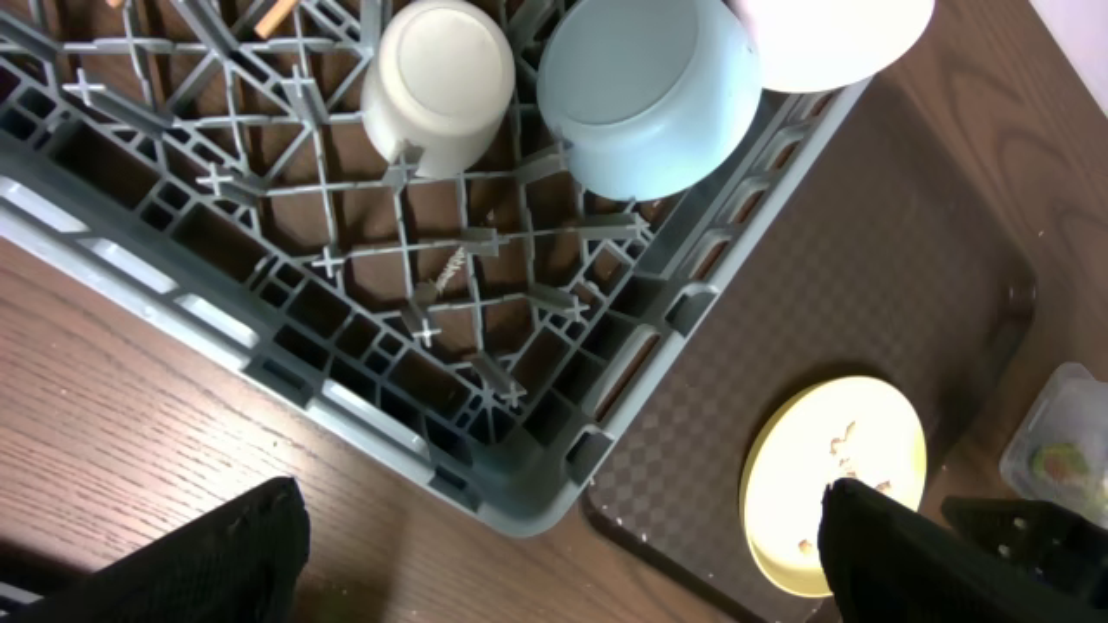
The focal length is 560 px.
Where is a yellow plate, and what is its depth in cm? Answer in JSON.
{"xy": [790, 469], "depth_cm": 45.1}
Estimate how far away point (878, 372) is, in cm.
47.6
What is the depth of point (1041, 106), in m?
0.502
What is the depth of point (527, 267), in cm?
35.7
